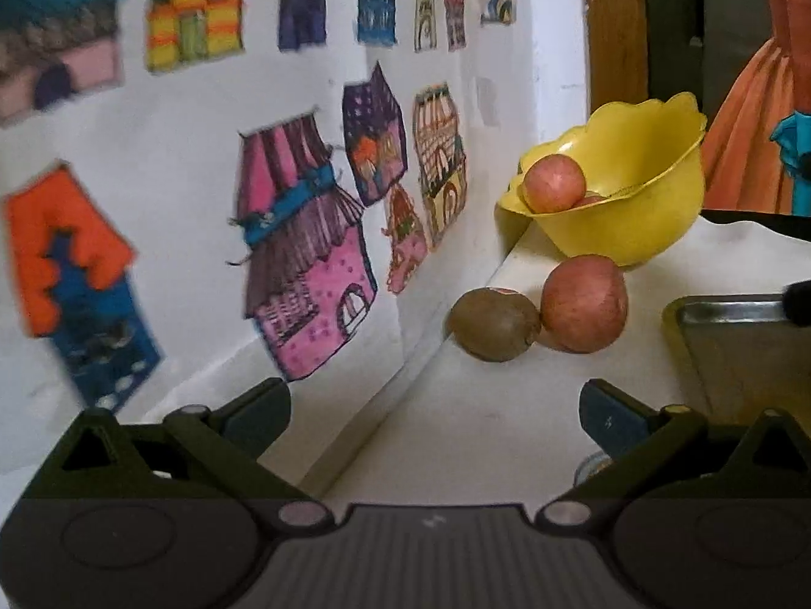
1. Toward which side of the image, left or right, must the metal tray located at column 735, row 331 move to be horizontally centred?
Left
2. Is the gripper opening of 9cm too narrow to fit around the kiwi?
No
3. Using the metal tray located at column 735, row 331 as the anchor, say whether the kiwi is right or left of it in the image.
Left
